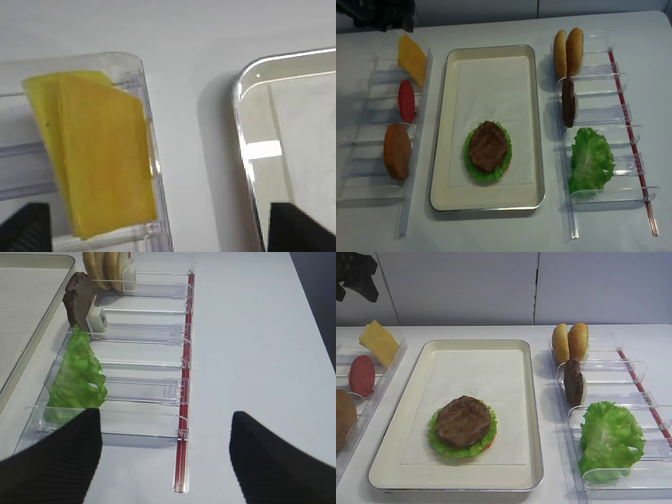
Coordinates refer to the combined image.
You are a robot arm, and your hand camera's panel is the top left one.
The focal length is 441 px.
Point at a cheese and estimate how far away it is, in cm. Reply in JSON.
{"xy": [105, 158], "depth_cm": 24.2}
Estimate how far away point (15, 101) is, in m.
0.308
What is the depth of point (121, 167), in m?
0.256
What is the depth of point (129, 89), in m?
0.311
